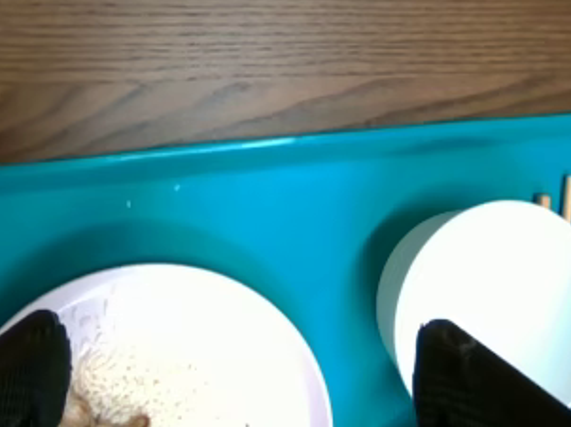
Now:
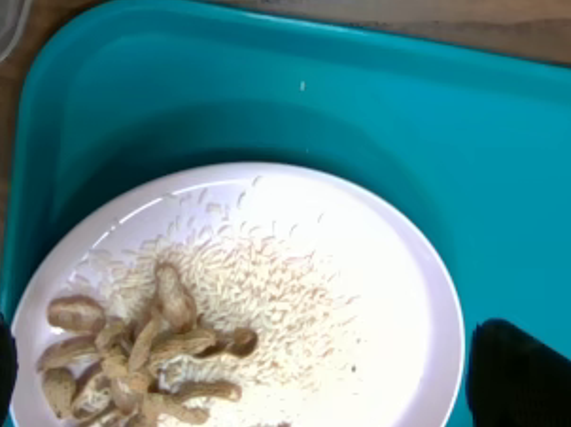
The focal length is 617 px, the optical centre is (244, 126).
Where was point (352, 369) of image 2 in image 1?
[246, 426]
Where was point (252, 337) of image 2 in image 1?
[145, 421]
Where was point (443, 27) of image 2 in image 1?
[223, 130]
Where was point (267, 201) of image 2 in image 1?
[127, 301]
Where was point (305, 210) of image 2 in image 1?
[158, 299]
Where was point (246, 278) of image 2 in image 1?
[129, 372]
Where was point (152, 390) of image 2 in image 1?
out of view
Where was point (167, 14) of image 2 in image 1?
[5, 179]
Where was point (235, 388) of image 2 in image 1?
out of view
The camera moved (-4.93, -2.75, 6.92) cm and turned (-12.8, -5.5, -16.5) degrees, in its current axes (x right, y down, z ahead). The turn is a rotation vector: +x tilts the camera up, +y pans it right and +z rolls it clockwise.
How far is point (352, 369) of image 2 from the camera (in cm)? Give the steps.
Same point in image 1: (246, 426)
Lens distortion: small
Without the rotation = (246, 426) rotated by (12.8, 5.5, 16.5) degrees = (242, 269)
Disparity in x = 242 - 352 = -110 px
Pixels from centre = 242 - 244 = -2 px
Depth = (focal length · move right - pixels from centre · move ahead) / disparity = (617 · (-4.93) - (-2) · 6.92) / (-110) = (-3041.81 - (-13.84)) / (-110) = -3027.97 / (-110) = 27.5 cm
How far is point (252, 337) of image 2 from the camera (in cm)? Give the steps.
Same point in image 1: (145, 421)
Lens distortion: small
Without the rotation = (145, 421) rotated by (12.8, 5.5, 16.5) degrees = (155, 236)
Disparity in y = 236 - 337 = -101 px
Pixels from centre = 236 - 126 = 110 px
Depth = (focal length · move down - pixels from centre · move ahead) / disparity = (617 · (-2.75) - 110 · 6.92) / (-101) = (-1696.75 - 761.2) / (-101) = -2457.95 / (-101) = 24.3 cm
